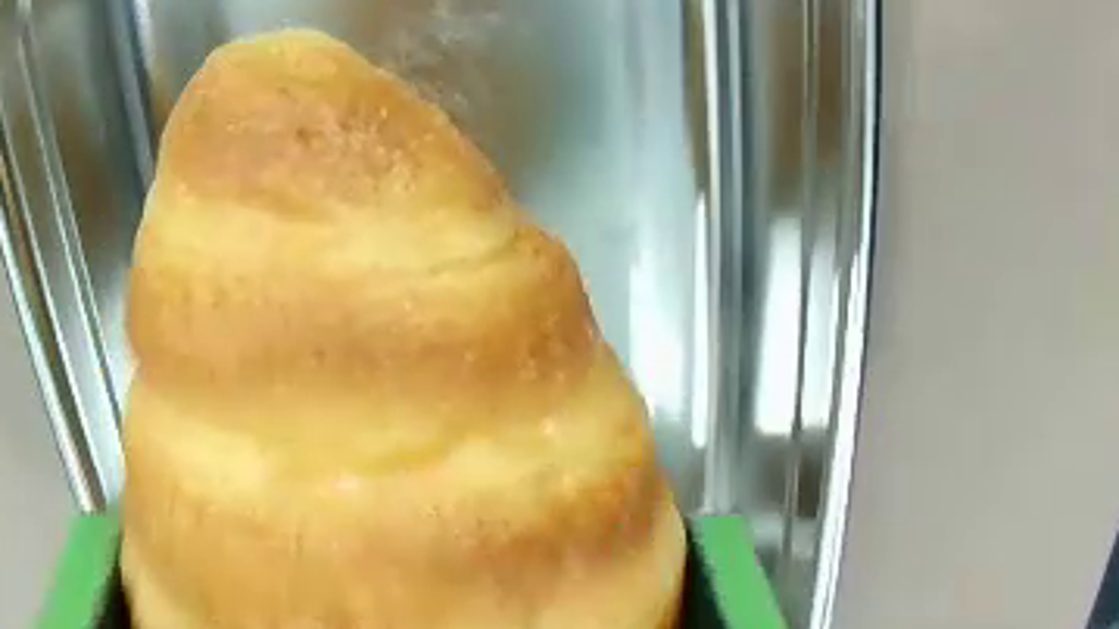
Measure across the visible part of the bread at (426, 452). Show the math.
Physical size ~ 5.6 cm
Endpoints: (124, 553), (630, 385)
Size in the image = sqrt((630 - 124)**2 + (553 - 385)**2) = 533 px
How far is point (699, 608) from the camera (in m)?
0.120
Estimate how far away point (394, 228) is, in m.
0.103
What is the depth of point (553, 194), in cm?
21.5
